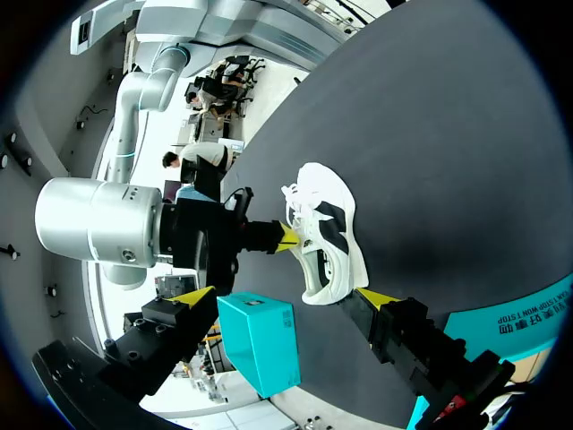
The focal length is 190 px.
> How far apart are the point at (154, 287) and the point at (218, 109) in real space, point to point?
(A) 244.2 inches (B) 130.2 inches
(B)
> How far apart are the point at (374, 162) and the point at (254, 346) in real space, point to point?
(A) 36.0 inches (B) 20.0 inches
(B)
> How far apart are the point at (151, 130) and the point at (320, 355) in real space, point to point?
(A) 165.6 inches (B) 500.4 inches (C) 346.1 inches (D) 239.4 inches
(A)
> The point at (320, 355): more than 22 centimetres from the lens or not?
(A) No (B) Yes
(B)
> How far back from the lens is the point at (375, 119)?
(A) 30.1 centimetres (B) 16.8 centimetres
(A)
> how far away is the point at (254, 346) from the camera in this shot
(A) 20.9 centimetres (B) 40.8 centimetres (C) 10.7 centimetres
(B)
